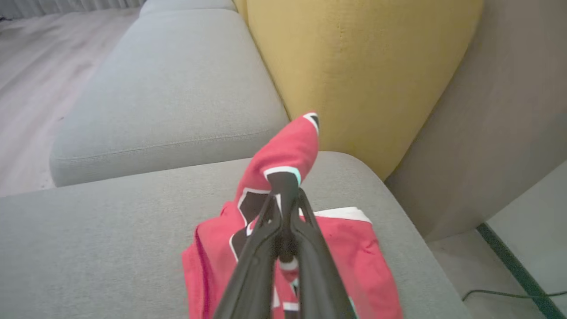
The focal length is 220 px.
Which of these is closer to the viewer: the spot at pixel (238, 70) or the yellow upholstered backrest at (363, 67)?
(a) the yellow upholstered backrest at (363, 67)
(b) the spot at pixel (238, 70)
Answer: a
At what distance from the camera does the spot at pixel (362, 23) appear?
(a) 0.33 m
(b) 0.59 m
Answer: a
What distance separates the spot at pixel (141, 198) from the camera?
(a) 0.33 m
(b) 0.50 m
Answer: a
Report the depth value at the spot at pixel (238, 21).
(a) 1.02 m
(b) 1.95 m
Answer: a
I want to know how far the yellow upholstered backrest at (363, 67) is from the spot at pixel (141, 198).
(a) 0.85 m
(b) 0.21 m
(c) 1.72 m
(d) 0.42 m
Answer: d
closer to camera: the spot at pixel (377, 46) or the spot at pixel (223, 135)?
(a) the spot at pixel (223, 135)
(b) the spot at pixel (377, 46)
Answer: b
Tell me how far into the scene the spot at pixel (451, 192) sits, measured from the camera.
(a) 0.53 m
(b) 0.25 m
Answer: a
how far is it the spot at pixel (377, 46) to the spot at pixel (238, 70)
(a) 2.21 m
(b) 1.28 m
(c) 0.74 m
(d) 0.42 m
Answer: d
